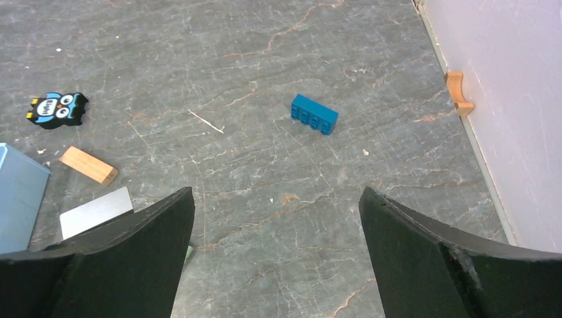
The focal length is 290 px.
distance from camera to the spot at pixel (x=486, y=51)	0.397 m
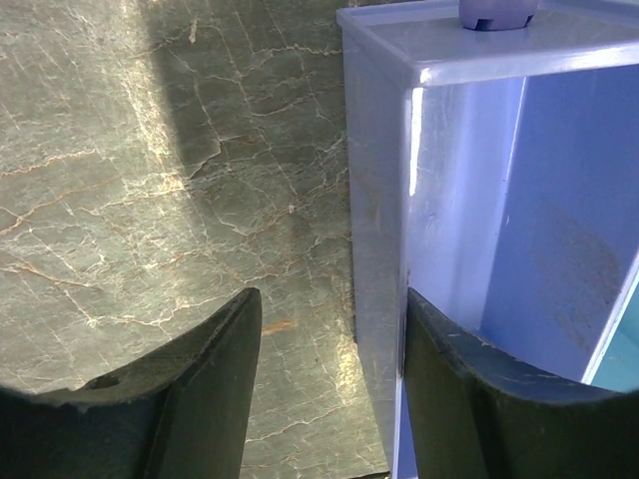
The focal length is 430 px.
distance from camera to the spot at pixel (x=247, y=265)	0.188 m
